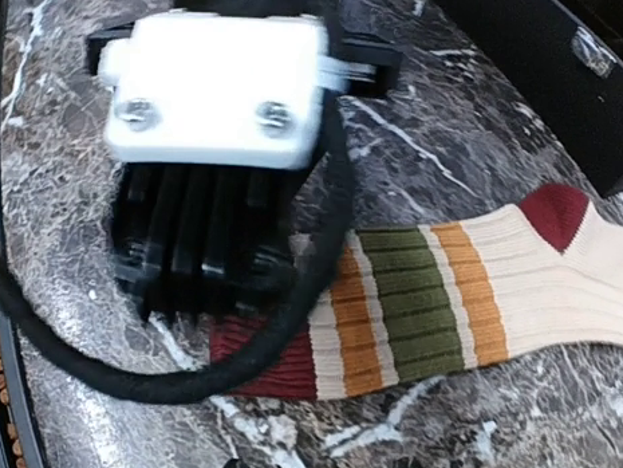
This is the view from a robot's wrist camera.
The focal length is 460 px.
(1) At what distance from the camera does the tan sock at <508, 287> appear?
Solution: It's about 20.7 cm away.
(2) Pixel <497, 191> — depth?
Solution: I'd say 24.4 cm.
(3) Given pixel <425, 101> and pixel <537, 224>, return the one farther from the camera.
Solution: It's pixel <425, 101>.
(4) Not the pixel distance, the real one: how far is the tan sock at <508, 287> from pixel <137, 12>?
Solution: About 32.4 cm.
